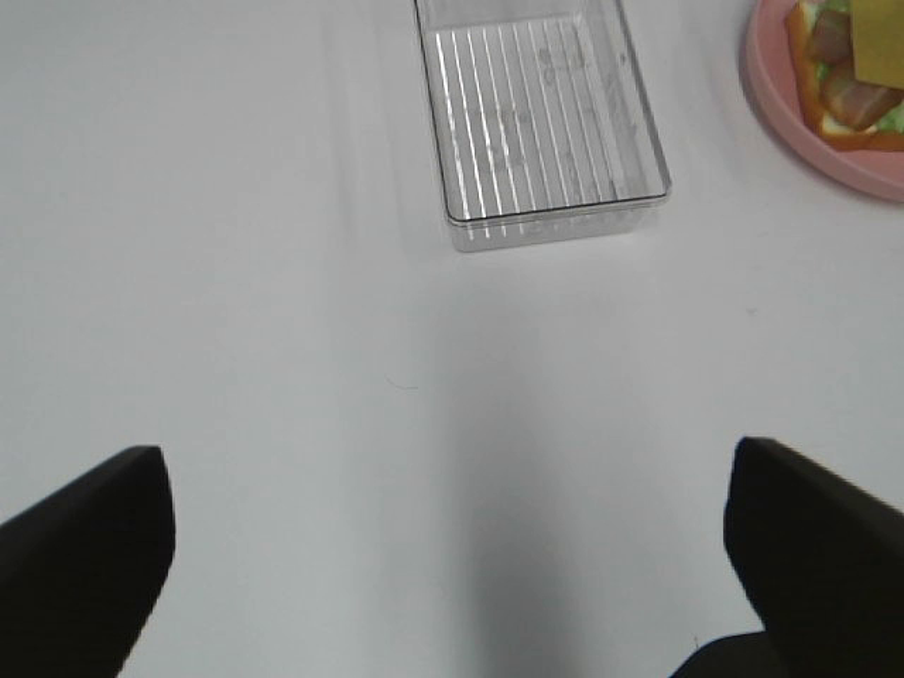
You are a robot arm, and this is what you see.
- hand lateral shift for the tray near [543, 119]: Right: 7 centimeters
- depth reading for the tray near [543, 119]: 48 centimeters
